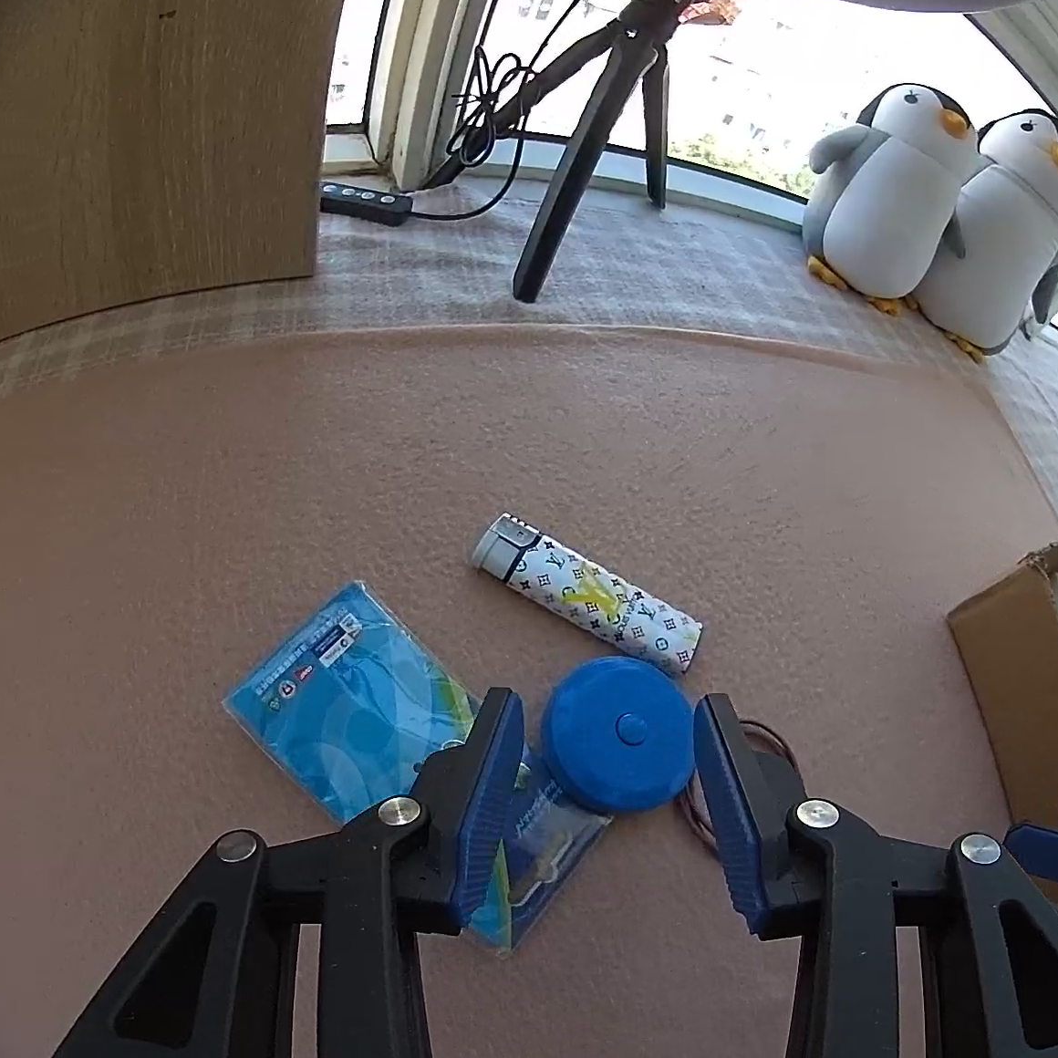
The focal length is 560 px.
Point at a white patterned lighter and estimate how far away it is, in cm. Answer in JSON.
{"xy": [531, 562], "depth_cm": 18.5}
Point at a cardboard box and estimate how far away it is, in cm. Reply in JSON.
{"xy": [1012, 640], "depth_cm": 21.5}
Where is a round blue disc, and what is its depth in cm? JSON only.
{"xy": [617, 722], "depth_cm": 16.3}
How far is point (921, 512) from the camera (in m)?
0.292
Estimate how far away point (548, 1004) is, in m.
0.127
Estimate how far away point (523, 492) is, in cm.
20.9
